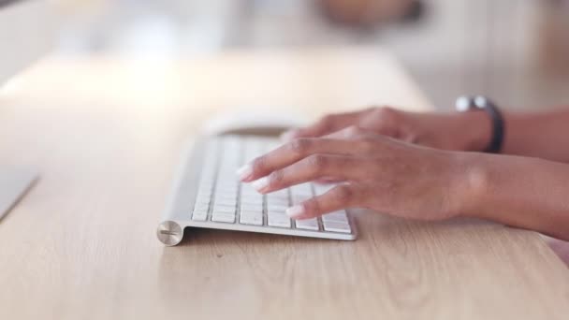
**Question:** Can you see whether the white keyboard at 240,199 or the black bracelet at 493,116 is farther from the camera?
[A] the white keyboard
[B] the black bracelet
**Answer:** B

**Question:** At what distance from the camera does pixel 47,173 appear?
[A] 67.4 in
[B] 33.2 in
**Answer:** B

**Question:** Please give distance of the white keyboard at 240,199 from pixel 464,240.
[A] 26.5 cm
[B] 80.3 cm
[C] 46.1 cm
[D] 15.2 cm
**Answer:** D

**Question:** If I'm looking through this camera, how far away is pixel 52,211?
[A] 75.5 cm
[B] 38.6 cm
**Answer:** A

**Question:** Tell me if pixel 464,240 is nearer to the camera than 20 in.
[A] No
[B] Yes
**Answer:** A

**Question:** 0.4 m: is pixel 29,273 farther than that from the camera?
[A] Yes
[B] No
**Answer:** A

